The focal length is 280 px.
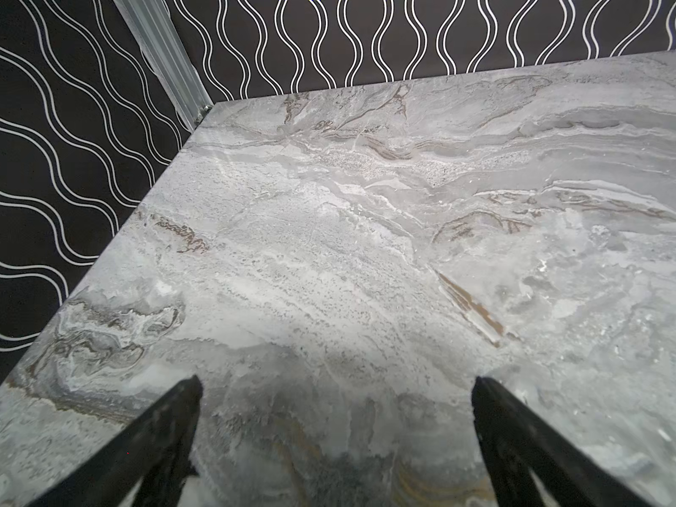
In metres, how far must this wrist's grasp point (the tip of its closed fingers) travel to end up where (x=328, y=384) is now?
0.060

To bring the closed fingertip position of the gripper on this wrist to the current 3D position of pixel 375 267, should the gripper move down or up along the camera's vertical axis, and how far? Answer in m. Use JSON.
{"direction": "up", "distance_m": 0.038}

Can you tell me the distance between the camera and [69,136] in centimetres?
27.8

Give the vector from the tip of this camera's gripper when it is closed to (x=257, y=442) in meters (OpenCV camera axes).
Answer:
(-0.039, 0.040, 0.047)

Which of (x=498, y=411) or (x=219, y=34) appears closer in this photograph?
(x=498, y=411)

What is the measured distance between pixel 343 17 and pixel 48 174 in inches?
13.98

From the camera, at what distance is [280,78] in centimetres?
40.2

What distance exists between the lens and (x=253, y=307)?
18.8cm

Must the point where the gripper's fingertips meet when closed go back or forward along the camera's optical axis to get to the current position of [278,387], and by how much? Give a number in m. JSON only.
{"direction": "forward", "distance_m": 0.060}

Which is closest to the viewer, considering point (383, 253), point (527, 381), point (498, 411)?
point (498, 411)

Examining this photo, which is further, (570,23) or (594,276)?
(570,23)

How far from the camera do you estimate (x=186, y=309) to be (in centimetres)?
19.6

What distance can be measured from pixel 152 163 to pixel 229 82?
0.159 m

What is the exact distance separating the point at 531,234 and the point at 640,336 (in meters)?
0.071

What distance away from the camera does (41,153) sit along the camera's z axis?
10.07 inches

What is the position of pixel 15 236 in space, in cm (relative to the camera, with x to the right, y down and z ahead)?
(-27.4, -1.3, 24.0)

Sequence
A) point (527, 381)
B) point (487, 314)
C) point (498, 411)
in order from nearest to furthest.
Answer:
point (498, 411) < point (527, 381) < point (487, 314)

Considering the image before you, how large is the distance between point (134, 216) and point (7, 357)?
0.141m

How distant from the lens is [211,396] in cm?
16.0

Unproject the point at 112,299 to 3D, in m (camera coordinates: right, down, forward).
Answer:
(-0.166, 0.031, 0.211)

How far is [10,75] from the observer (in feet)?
0.760

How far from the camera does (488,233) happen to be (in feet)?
0.633

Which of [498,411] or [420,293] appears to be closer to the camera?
[498,411]

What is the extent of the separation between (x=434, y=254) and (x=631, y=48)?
1.295 feet

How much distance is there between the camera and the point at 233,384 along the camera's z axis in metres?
0.162

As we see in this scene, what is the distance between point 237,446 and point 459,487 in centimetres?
10.2

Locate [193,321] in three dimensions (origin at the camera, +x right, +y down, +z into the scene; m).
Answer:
(-0.095, 0.041, 0.189)
